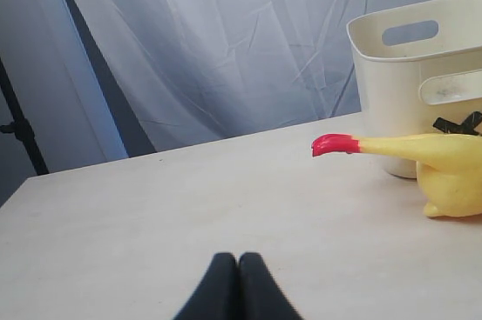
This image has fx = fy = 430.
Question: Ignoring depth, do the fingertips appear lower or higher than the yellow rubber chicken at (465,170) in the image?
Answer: lower

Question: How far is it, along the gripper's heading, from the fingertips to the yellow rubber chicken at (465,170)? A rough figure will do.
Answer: ~0.25 m

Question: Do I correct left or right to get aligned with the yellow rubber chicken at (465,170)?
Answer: right

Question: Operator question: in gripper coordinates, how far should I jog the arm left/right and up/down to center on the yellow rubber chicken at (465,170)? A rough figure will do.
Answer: right 0.20 m, down 0.06 m

